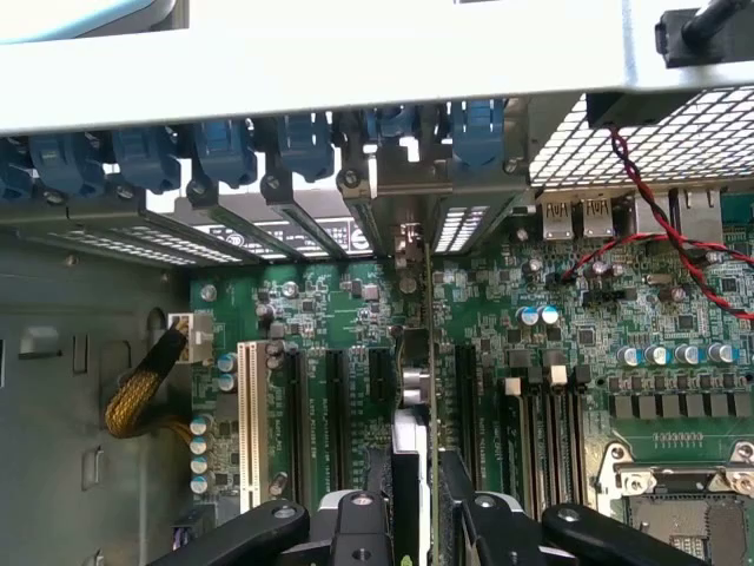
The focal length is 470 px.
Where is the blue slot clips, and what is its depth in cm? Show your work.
Position in the image: (306, 142)
Edge pixels: (281, 151), (330, 144)
Apparent size = sqrt((330 - 281)^2 + (151 - 144)^2) = 49 px
True size: about 1.2 cm
Distance from the camera = focal length * true size / apparent size = 470 * 1.2 / 49 = 11.5 cm
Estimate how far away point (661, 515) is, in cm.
20.7
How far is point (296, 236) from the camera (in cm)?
17.4
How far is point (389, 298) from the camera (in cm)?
22.7
